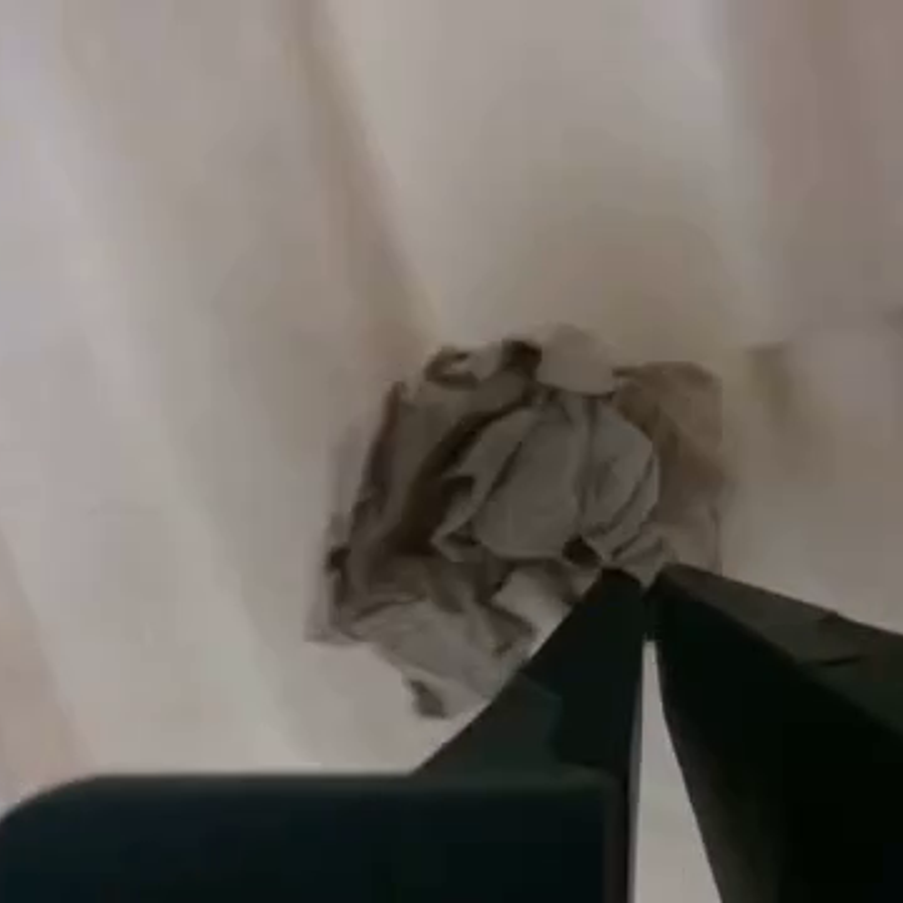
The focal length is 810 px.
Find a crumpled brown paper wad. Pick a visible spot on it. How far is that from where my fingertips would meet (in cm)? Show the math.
Where the fingertips would meet: at (642, 594), depth: about 10.9 cm
Crumpled brown paper wad: at (512, 515), depth: about 12.1 cm
Forward = object depth - fingertip depth = 12.1 - 10.9 = 1.2 cm
Right of the fingertips: about -1.8 cm
Down from the fingertips: about -1.0 cm
Distance = sqrt(forward^2 + right^2 + down^2) = sqrt(1.2^2 + (-1.8)^2 + (-1.0)^2) = 2.4 cm
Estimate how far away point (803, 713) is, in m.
0.07
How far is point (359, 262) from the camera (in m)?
0.12
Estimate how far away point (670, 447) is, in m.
0.12
